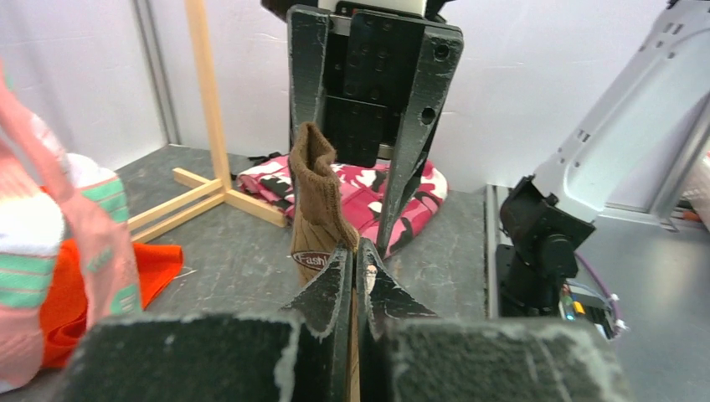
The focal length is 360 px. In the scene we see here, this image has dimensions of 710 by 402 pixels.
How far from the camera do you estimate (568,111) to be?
618 millimetres

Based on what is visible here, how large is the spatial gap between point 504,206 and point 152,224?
48.6 centimetres

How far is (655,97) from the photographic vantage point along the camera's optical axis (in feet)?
0.982

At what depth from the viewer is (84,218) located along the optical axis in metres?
0.298

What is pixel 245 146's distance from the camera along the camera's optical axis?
2.707 feet

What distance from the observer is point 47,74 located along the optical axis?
0.591 m

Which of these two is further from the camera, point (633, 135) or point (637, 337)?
point (637, 337)

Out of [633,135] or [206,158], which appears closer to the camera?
[633,135]

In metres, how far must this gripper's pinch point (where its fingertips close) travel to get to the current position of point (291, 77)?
0.102

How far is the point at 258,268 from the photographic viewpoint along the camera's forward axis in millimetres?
482

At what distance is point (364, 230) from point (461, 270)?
0.473 ft

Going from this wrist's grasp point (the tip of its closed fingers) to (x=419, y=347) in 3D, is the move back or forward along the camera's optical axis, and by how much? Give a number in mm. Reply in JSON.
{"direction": "back", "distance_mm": 117}

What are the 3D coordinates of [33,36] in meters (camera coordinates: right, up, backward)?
(-0.514, 0.260, -0.564)

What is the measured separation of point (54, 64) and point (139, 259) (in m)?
0.412

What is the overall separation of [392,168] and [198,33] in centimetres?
42.4

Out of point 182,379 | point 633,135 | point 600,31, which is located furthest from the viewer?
point 600,31

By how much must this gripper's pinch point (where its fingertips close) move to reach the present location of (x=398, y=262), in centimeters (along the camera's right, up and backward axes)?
(5.4, -6.5, -35.6)

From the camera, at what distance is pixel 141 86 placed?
0.765 metres

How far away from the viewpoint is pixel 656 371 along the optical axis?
373 millimetres

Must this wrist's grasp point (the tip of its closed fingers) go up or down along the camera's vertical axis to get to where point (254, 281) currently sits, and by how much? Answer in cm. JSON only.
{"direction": "down", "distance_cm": 8.3}

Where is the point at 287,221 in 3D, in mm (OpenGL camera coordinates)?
(-113, -30, -563)

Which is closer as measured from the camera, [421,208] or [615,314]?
[615,314]

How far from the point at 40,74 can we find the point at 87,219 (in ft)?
1.517

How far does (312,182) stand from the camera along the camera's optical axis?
0.474 ft

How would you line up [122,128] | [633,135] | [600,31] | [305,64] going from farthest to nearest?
[122,128] → [600,31] → [633,135] → [305,64]

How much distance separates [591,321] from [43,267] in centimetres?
53.5

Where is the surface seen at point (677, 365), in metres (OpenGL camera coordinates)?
(0.336, -0.173, -0.380)
